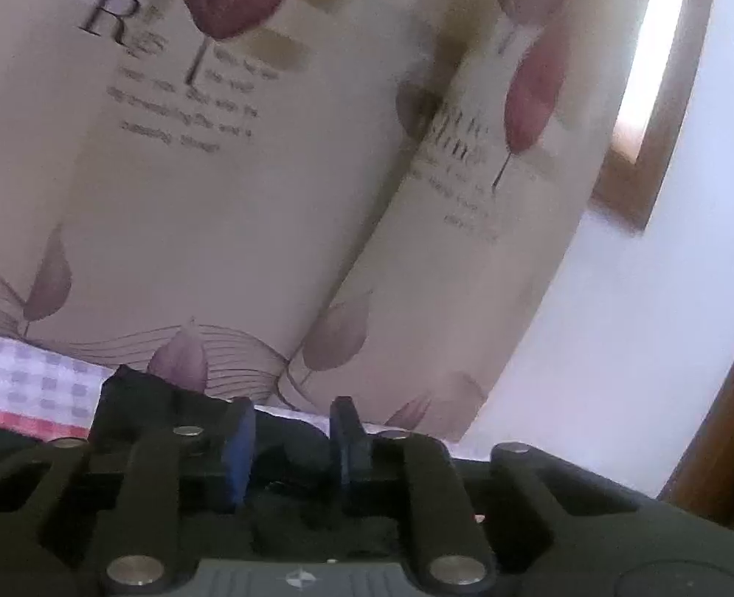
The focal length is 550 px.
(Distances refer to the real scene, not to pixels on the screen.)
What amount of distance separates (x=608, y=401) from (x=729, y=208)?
35.7 cm

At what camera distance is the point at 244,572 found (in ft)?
0.20

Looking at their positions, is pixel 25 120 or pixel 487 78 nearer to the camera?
pixel 25 120

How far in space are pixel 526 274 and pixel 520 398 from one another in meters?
0.18

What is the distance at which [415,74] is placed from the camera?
1.398 ft

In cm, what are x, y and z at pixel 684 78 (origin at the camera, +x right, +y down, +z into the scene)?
(40.7, -26.6, 56.5)

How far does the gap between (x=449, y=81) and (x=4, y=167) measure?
0.37m

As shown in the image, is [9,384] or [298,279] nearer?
[9,384]

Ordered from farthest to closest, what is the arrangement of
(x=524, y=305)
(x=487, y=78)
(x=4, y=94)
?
(x=524, y=305) → (x=487, y=78) → (x=4, y=94)

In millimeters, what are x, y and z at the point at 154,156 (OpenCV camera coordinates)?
(-144, -97, 349)

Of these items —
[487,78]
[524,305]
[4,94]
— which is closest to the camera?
[4,94]

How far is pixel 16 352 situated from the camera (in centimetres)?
38.4

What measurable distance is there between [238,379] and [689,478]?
0.96 m

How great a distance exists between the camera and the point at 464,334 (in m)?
0.53

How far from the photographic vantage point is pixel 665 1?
1.736 feet

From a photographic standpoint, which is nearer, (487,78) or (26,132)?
(26,132)

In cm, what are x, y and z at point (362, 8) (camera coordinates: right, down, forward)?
(0.2, -21.7, 37.4)

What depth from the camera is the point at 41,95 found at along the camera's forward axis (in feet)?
1.08

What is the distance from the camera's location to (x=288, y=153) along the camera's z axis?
0.40 m

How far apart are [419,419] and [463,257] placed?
0.19 meters

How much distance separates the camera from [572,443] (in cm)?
72.2

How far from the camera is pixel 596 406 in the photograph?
71.6cm

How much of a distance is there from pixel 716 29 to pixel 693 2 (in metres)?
0.09
